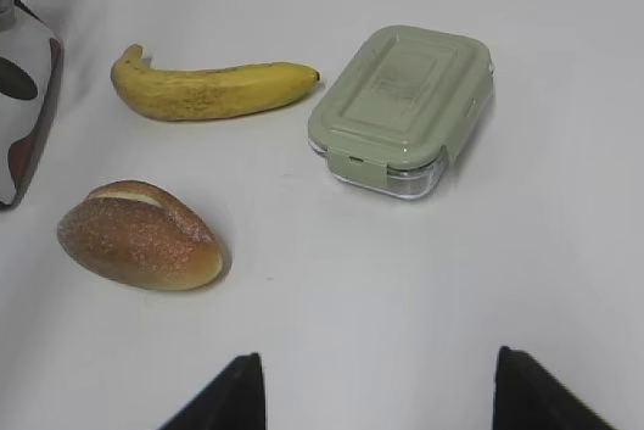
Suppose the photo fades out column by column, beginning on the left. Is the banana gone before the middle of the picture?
Yes.
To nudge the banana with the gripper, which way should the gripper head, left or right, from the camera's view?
Left.
